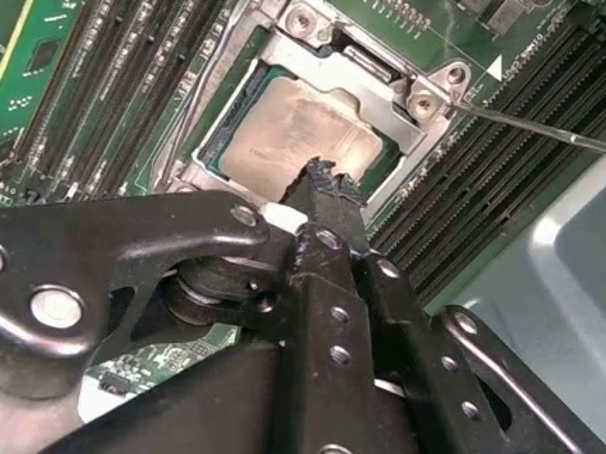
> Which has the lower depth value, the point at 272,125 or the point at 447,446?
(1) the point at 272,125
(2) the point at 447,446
(2)
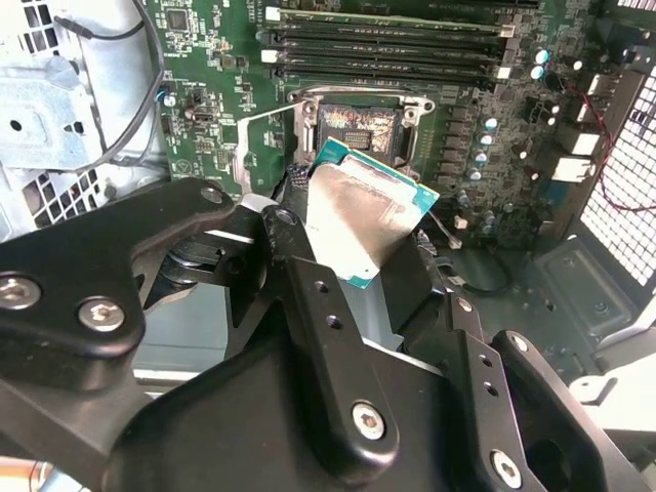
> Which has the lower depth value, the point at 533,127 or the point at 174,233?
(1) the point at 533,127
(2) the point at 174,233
(2)
